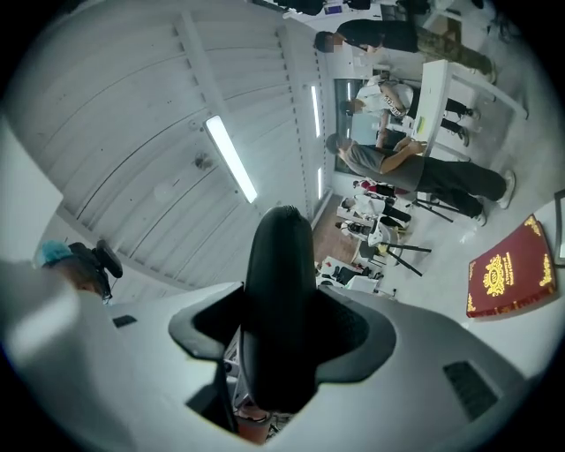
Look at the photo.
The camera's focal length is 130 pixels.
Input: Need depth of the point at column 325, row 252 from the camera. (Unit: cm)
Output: About 454.7cm.
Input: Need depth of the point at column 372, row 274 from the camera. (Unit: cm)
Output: About 302.7cm.
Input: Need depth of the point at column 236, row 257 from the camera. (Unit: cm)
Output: About 258.7cm.
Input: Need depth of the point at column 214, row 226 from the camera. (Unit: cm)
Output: About 193.0cm.
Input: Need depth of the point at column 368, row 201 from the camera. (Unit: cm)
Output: About 246.6cm.
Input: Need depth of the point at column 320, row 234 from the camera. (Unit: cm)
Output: About 499.8cm.
